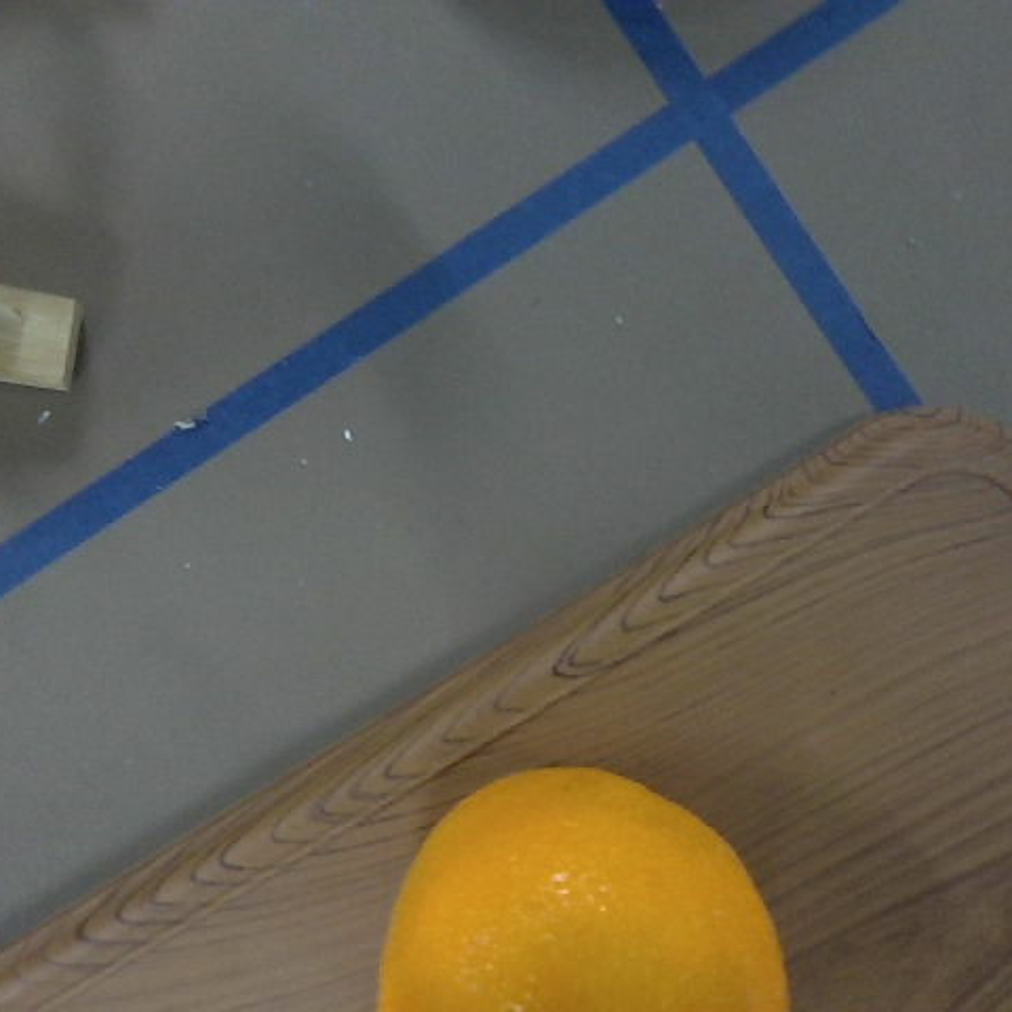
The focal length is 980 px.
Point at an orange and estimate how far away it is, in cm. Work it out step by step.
Position in the image: (568, 890)
Edge pixels: (401, 889), (755, 889)
Span in pixels = 755 − 401 = 354 px
True span ≈ 6.3 cm
Distance = focal length × true span ÷ span in pixels = 980 × 6.3 ÷ 354 = 17.4 cm
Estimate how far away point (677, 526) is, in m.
0.223
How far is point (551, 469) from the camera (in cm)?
22.2
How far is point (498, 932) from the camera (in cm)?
15.8
